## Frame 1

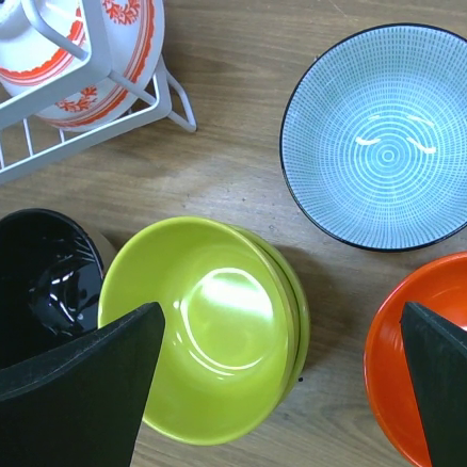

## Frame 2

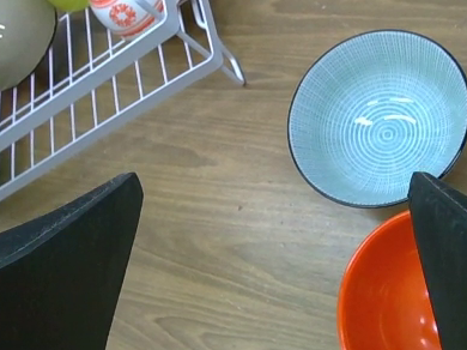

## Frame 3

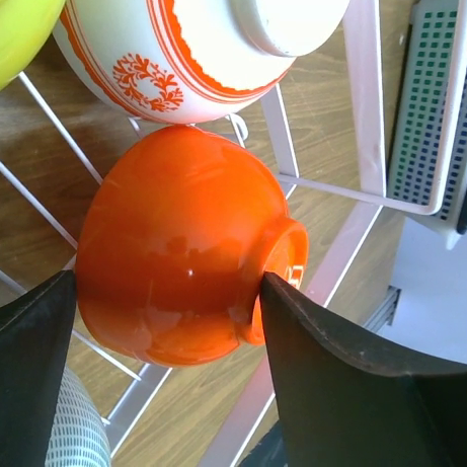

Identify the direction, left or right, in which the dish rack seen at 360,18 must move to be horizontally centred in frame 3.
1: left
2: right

1

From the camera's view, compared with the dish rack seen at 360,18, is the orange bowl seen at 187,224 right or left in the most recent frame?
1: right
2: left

2

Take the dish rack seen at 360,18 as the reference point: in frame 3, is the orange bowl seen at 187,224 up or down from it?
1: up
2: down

2

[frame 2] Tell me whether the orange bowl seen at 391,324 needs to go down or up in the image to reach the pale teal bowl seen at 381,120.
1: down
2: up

2

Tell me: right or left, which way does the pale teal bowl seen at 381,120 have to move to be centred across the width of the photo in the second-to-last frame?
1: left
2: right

1

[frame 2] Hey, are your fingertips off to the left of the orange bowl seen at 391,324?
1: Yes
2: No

1

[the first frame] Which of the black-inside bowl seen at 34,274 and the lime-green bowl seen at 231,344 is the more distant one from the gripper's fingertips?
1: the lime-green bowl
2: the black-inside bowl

2

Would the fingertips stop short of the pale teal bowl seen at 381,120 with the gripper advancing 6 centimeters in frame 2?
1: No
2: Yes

2

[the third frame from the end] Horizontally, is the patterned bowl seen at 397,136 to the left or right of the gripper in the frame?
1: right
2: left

1

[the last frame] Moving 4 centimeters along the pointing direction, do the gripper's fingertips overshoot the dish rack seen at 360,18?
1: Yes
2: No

2

